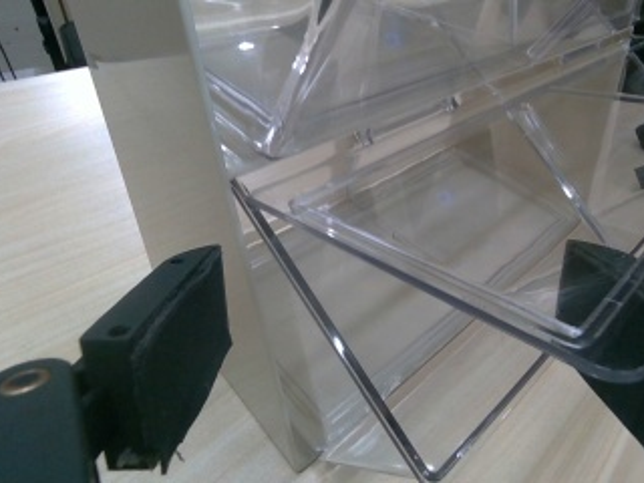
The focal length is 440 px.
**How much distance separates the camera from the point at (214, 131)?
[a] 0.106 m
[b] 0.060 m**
a

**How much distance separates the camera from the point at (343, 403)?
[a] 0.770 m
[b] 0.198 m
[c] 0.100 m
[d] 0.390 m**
b

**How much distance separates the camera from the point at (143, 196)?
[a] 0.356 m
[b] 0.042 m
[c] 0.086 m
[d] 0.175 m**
d

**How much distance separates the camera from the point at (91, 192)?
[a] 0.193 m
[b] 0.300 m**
b

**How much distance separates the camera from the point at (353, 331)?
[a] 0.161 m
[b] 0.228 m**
b

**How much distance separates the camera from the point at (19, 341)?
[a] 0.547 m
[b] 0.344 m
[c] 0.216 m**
c

